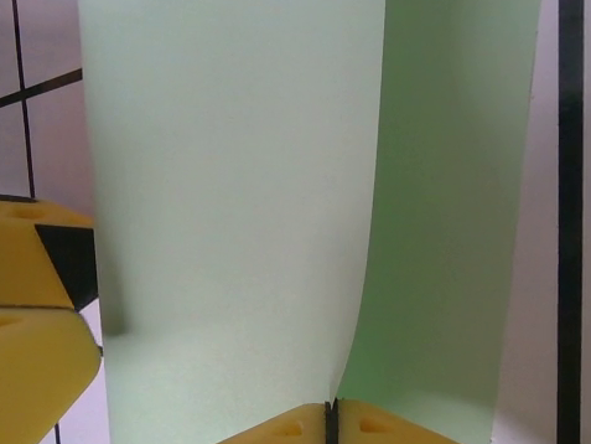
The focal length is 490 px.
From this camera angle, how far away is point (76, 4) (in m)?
0.176

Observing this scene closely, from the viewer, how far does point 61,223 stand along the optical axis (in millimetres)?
144

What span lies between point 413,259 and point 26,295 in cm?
11.1

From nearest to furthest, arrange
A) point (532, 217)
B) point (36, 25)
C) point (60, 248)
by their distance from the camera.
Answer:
1. point (532, 217)
2. point (60, 248)
3. point (36, 25)

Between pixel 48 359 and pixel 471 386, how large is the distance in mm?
83

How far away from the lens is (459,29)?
0.308 feet

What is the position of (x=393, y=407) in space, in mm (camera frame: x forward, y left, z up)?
(107, -22, -42)

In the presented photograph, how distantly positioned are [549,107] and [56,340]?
0.101m

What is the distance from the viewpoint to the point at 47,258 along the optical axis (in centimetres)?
14.3

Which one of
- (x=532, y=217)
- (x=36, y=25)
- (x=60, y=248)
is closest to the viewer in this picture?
(x=532, y=217)

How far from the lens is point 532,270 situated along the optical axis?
8.8 centimetres

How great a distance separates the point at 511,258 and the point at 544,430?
33mm

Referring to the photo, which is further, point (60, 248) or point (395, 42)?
point (60, 248)

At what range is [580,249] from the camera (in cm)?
8.3

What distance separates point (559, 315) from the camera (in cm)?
8.5

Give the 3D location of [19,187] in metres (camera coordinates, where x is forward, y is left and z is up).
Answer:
(0.214, 0.117, 0.014)

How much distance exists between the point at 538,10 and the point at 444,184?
0.034 m

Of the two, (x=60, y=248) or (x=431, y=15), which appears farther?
(x=60, y=248)

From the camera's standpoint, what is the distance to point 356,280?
11.0 centimetres

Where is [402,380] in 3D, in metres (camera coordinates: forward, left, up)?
(0.106, -0.024, -0.035)

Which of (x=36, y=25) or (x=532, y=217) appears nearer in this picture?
(x=532, y=217)

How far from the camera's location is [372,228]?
0.352 ft
